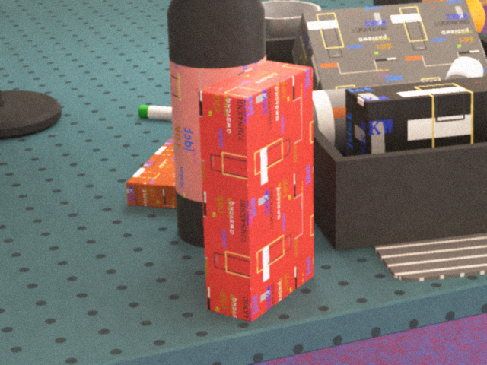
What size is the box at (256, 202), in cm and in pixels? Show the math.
Real size ≈ 17.8 cm
Endpoints: (255, 66), (257, 317)
Apparent size = √((257 − 255)² + (317 − 66)²) = 251 px
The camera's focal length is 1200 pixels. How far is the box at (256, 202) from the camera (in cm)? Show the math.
Depth = focal length × real size ÷ apparent size = 1200 × 17.8 ÷ 251 = 85.1 cm
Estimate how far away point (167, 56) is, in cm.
151.2
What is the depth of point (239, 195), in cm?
81.3
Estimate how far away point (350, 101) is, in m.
1.034
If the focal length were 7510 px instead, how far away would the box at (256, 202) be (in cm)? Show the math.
Depth = focal length × real size ÷ apparent size = 7510 × 17.8 ÷ 251 = 532.6 cm
